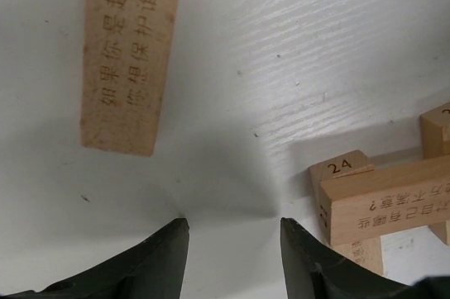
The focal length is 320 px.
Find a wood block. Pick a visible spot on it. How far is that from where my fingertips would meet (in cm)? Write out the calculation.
Where the fingertips would meet: at (231, 224), depth ~ 14.9 cm
Wood block: at (129, 19), depth ~ 9.1 cm
Ahead = object depth - fingertip depth = 9.1 - 14.9 = -5.8 cm
Right of the fingertips ~ -2.7 cm
Down from the fingertips ~ -6.5 cm
Total distance = sqrt(ahead**2 + right**2 + down**2) = sqrt((-5.8)**2 + (-2.7)**2 + (-6.5)**2) = 9.1 cm
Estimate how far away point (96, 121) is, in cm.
10.5
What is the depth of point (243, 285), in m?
0.18
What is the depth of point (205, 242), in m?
0.16
